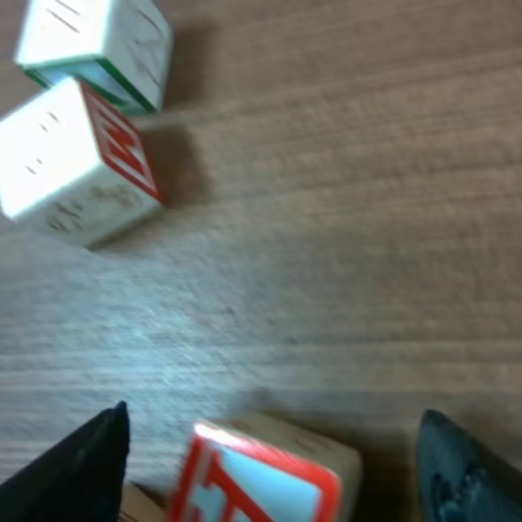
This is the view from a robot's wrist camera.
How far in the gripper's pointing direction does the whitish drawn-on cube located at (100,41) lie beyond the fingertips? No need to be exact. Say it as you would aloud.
Sixty-seven millimetres.
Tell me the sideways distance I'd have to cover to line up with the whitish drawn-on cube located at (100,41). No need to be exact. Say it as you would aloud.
Forty-six millimetres to the left.
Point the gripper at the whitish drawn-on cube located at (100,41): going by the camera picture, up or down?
Up.
